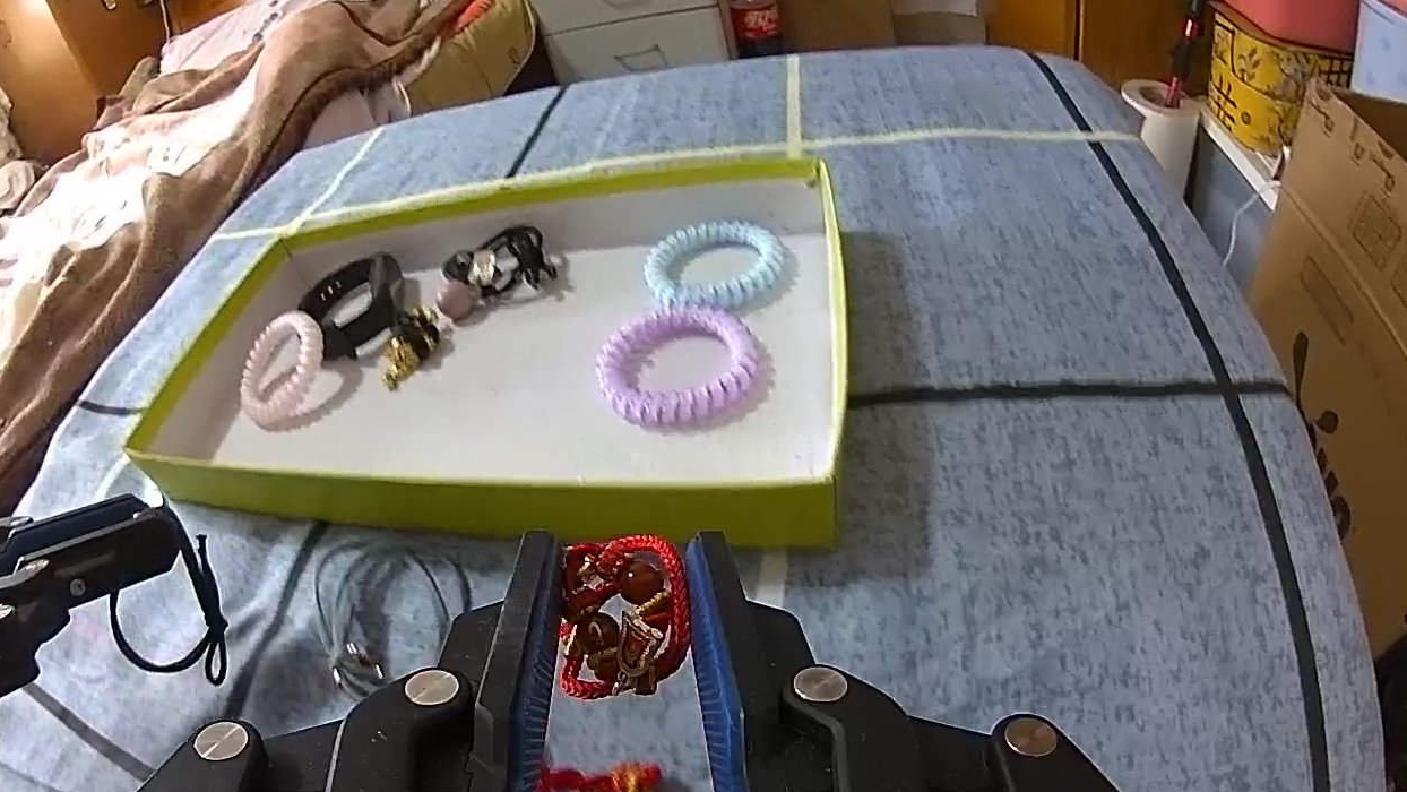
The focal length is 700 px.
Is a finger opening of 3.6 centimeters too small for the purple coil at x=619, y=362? Yes
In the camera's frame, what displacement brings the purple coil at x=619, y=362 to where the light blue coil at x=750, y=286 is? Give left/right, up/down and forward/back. 4.7 centimeters right; 2.8 centimeters up; 1.0 centimeters forward
